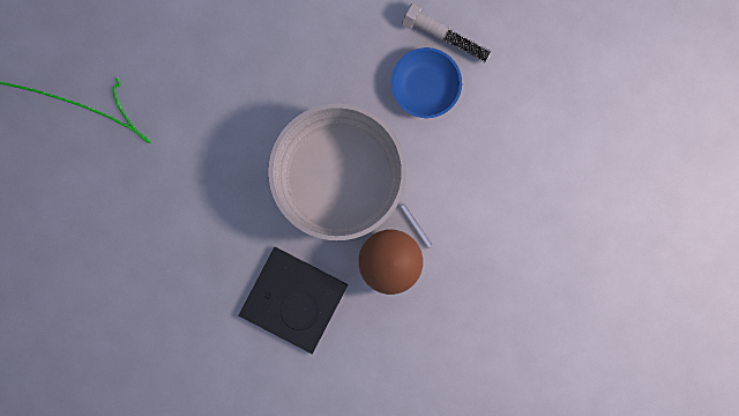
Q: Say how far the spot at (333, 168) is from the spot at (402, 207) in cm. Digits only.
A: 9
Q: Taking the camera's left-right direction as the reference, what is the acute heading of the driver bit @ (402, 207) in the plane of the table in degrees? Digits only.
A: 56
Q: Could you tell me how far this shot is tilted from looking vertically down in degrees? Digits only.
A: 2
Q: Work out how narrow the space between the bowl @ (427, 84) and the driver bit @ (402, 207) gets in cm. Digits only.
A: 9
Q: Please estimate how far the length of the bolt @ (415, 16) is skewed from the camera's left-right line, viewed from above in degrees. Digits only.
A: 29
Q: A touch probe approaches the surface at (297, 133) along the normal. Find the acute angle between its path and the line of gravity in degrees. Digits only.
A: 81
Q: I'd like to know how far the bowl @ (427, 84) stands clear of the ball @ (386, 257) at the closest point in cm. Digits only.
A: 12
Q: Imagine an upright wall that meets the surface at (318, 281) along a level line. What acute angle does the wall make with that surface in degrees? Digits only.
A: 90
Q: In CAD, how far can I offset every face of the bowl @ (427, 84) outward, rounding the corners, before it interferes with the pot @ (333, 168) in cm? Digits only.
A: 4
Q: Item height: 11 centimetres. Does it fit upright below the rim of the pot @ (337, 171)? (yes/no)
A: no
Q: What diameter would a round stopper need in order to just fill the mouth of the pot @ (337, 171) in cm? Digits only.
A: 13
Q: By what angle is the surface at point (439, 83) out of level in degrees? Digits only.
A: 2
